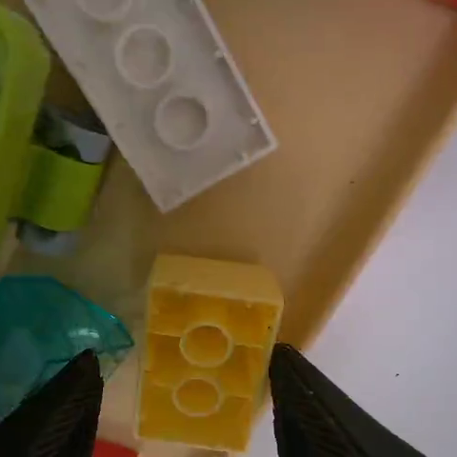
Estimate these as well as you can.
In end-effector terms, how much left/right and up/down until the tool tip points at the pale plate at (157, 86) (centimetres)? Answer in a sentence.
The lateral and vertical move bringing the gripper in line with the pale plate at (157, 86) is 0.7 cm to the left and 6.5 cm up.
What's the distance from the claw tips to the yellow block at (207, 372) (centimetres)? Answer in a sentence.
The gap from the gripper tips to the yellow block at (207, 372) is around 0.5 cm.
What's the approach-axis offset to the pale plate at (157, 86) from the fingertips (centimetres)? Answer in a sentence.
To be level with the pale plate at (157, 86), the gripper must still advance 2.0 cm.
